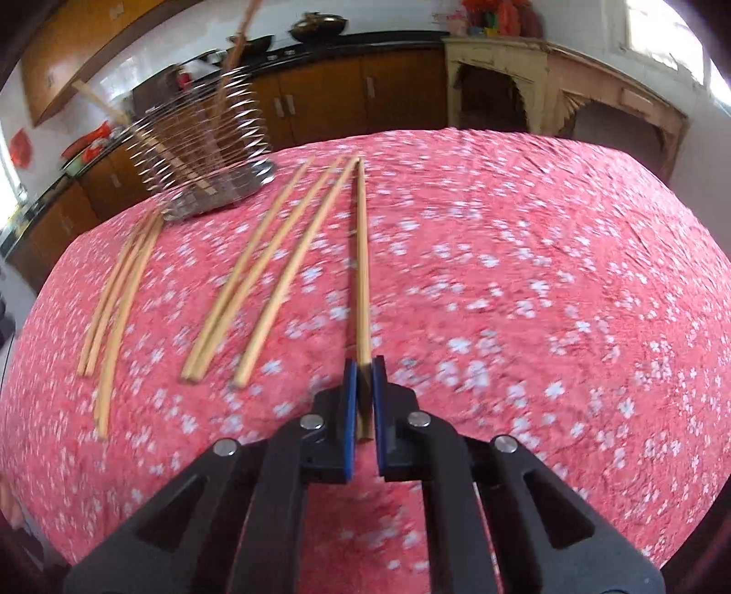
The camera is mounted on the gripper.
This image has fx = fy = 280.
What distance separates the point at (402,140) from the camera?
It's about 29.7cm away.
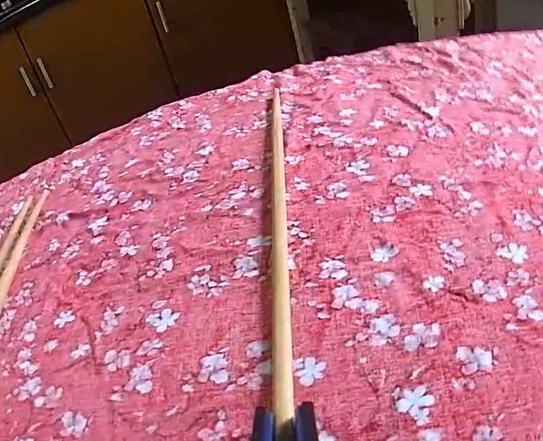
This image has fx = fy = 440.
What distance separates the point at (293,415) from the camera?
It's about 11.6cm away.
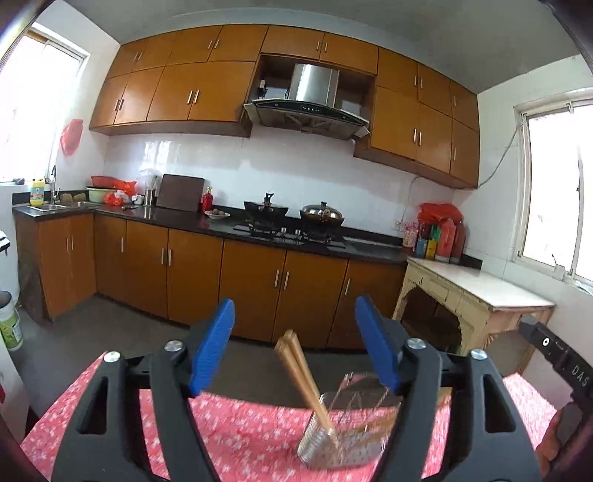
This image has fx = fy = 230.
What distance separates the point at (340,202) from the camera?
It's about 180.7cm away.
